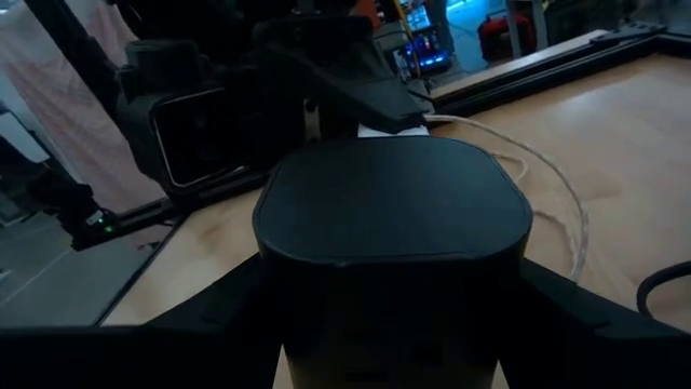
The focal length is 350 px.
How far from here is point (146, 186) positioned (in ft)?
7.515

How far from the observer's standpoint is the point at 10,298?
3077 millimetres

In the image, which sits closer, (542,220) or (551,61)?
(542,220)

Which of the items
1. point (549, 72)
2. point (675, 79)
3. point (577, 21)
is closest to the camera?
point (675, 79)

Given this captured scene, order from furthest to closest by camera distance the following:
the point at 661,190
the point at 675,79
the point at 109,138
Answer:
the point at 109,138 → the point at 675,79 → the point at 661,190

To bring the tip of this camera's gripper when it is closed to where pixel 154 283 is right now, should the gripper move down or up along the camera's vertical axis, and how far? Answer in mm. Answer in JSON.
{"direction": "down", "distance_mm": 93}

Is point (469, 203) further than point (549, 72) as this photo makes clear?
No

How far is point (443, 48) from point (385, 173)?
149.85 inches

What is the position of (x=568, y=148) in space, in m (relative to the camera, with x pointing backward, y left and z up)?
(-0.344, -0.217, 0.047)

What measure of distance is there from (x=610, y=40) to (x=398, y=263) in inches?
23.00

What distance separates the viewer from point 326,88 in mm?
134

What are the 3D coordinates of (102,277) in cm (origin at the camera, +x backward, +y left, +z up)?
(-272.5, 194.4, -63.9)

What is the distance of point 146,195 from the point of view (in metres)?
2.314

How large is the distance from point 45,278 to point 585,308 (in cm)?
428.1

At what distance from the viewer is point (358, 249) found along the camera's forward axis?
0.061 m

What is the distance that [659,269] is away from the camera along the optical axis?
0.676 feet

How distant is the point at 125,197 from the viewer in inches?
92.08

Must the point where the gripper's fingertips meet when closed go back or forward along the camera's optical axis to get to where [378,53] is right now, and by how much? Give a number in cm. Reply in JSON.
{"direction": "forward", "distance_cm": 4.7}

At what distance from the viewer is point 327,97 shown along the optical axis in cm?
13.4

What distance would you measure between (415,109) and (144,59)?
0.123m

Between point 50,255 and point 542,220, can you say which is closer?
point 542,220

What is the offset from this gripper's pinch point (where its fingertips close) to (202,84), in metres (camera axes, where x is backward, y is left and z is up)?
(-0.059, 0.081, 0.072)

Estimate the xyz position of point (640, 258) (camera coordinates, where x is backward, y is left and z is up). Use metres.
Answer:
(-0.216, -0.182, -0.039)

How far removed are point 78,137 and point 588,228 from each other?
108.40 inches

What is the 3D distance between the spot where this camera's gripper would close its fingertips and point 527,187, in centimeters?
25.9

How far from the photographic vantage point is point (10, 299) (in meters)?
3.049

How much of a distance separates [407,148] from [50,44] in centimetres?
274.6
